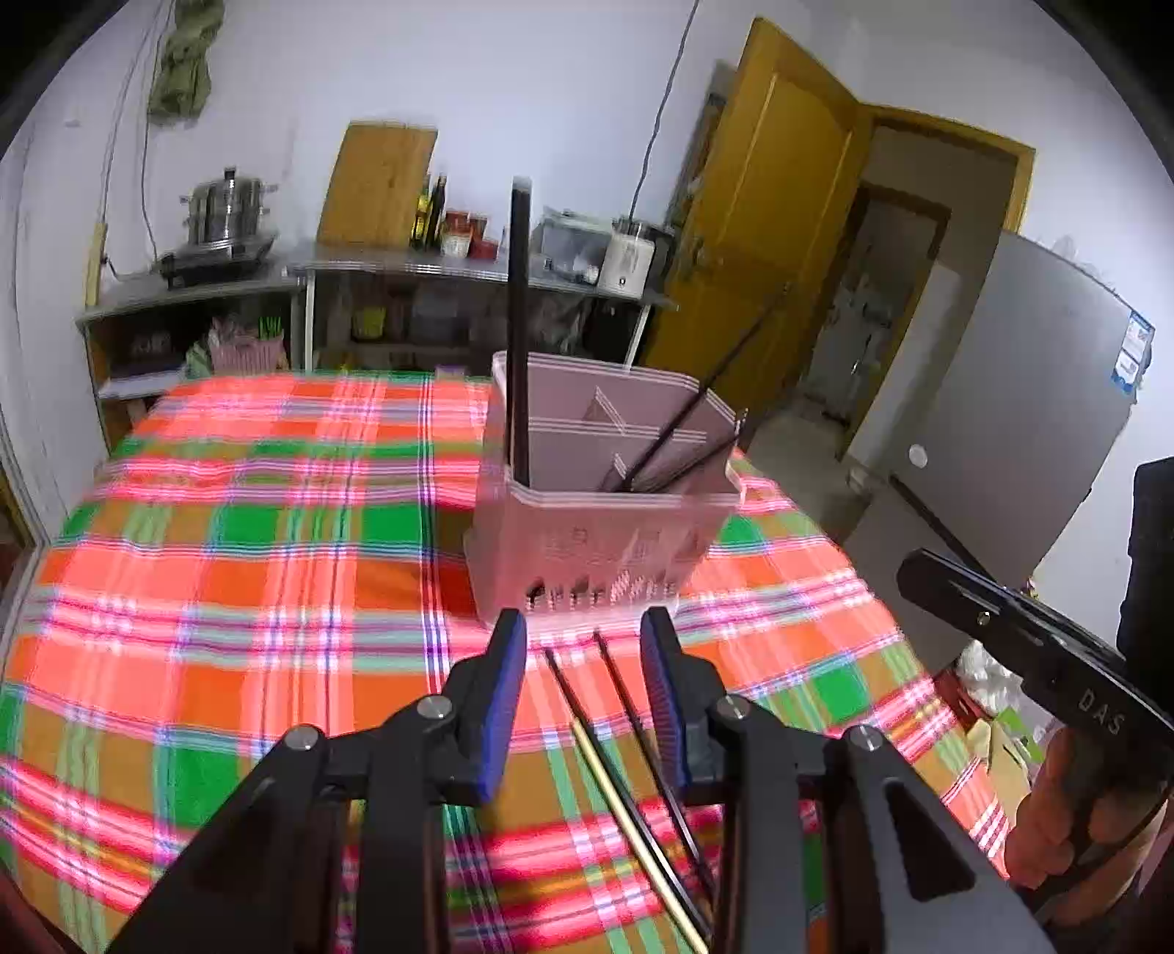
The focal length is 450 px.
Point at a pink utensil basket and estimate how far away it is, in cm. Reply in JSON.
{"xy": [560, 551], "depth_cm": 23.4}
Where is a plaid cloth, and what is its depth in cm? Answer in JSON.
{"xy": [258, 568], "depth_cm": 23.7}
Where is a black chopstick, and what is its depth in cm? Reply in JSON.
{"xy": [703, 872], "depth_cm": 16.8}
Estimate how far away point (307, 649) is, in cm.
21.2
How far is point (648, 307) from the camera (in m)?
1.323
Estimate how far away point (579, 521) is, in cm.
22.2
